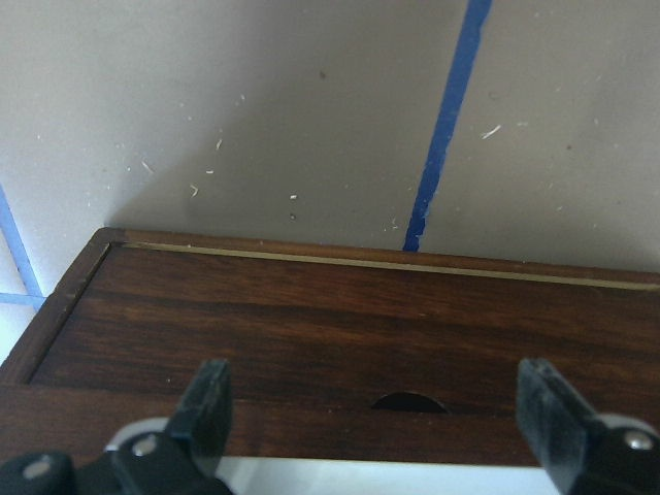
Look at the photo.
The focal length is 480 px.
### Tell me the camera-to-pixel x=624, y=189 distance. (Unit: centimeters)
25.4 centimetres.

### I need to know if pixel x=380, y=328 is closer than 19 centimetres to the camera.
Nope.

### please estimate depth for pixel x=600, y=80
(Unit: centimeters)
21.9 centimetres.

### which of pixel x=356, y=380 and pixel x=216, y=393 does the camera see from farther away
Pixel x=356, y=380.

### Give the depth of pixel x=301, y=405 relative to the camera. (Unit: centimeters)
20.2 centimetres.

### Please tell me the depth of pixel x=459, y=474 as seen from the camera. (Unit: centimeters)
16.8 centimetres.

